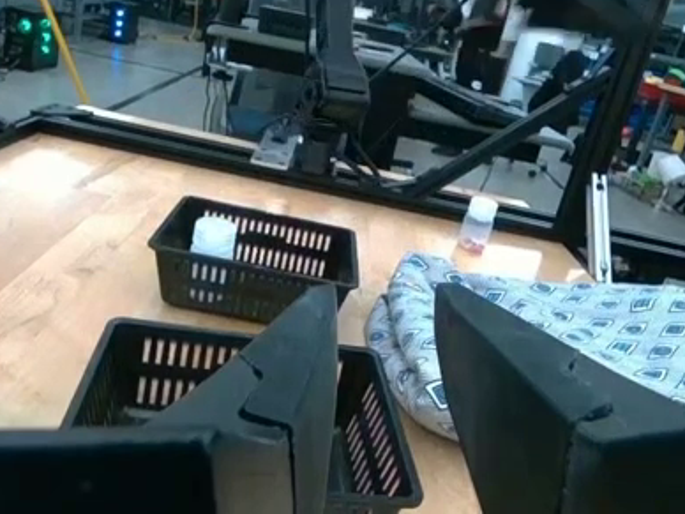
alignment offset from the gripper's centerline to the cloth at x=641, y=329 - 9.6 inches right / 8.0 inches down.
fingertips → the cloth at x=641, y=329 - 17.5 inches.
